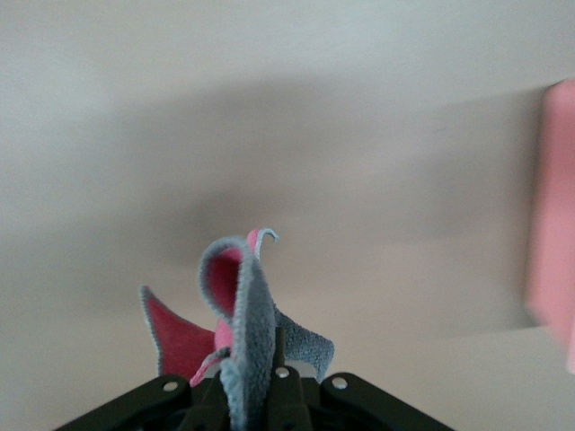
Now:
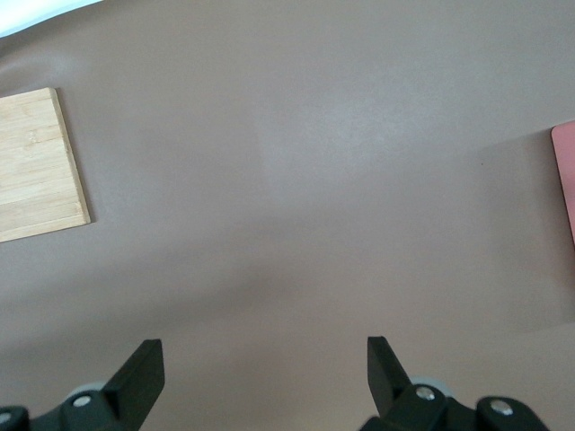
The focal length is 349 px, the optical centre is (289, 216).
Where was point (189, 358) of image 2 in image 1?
[45, 336]
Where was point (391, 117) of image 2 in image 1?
[306, 41]
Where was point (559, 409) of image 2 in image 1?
[463, 407]
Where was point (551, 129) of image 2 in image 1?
[547, 87]
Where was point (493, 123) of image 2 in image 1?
[464, 68]
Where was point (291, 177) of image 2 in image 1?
[152, 125]
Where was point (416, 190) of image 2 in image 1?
[334, 161]
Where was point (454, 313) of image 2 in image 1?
[366, 314]
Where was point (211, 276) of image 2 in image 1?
[56, 248]
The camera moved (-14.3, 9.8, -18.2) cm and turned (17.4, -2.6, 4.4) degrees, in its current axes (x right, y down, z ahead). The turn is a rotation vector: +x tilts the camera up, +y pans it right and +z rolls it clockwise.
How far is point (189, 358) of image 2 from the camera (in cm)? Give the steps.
In image 1: (45, 336)
Lens distortion: small
Without the rotation = (45, 336) rotated by (-17.4, 2.6, -4.4) degrees = (43, 488)
Parallax in x = 43 − 189 = -146 px
Pixels from centre = 43 − 289 = -246 px
Depth = (focal length × move right − pixels from centre × move ahead) ÷ parallax = (349 × (-14.3) − (-246) × (-18.2)) ÷ (-146) = (-4990.7 − 4477.2) ÷ (-146) = -9467.9 ÷ (-146) = 64.8 cm
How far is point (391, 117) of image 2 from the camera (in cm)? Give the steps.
In image 1: (306, 41)
Lens distortion: small
Without the rotation = (306, 41) rotated by (-17.4, 2.6, -4.4) degrees = (311, 158)
Parallax in x = 311 − 391 = -80 px
Pixels from centre = 311 − 289 = 22 px
Depth = (focal length × move right − pixels from centre × move ahead) ÷ parallax = (349 × (-14.3) − 22 × (-18.2)) ÷ (-80) = (-4990.7 − (-400.4)) ÷ (-80) = -4590.3 ÷ (-80) = 57.4 cm
